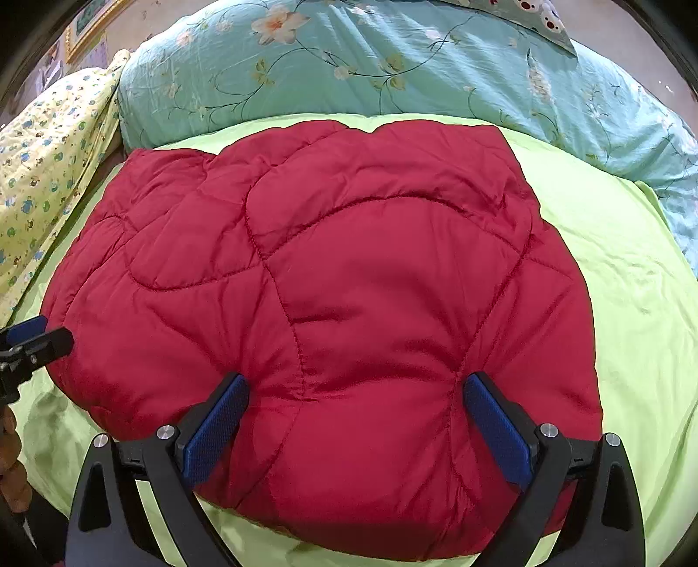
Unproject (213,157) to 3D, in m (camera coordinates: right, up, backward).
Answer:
(-0.157, 0.159, -0.241)

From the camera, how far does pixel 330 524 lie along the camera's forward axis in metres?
0.075

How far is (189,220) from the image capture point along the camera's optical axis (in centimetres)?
13.9

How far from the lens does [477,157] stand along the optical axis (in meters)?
0.155

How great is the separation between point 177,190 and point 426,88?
46.5 centimetres

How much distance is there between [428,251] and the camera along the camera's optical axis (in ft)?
0.361

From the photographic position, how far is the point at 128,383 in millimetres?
83

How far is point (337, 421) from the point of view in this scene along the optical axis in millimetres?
93

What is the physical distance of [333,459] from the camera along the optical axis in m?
0.085

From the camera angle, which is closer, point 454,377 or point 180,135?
point 454,377

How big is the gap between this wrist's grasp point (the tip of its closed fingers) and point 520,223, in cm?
12.6

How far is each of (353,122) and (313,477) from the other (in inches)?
20.66

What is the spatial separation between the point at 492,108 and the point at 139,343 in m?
0.609

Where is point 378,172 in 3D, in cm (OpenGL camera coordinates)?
(1.4, 7.1, -13.9)

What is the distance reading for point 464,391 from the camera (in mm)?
100

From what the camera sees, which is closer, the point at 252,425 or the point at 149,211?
the point at 252,425

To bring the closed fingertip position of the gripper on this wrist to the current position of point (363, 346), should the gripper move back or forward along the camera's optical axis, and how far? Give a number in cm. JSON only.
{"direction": "back", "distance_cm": 3.0}

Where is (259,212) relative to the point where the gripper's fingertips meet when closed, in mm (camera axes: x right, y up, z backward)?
(-52, 83, -5)

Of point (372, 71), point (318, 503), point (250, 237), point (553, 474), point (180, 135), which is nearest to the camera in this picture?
point (553, 474)

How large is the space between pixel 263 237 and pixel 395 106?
47.5 centimetres

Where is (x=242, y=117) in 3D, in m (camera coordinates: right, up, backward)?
(-0.247, 0.402, -0.459)

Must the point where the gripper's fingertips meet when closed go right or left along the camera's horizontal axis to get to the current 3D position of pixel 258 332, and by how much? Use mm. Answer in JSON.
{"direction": "left", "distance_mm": 40}

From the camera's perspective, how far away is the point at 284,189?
142 mm

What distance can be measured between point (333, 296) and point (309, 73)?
523 mm

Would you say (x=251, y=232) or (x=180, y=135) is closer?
(x=251, y=232)

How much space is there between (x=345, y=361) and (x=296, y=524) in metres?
0.072

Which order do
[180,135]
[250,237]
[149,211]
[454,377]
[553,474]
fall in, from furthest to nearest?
[180,135], [149,211], [250,237], [454,377], [553,474]
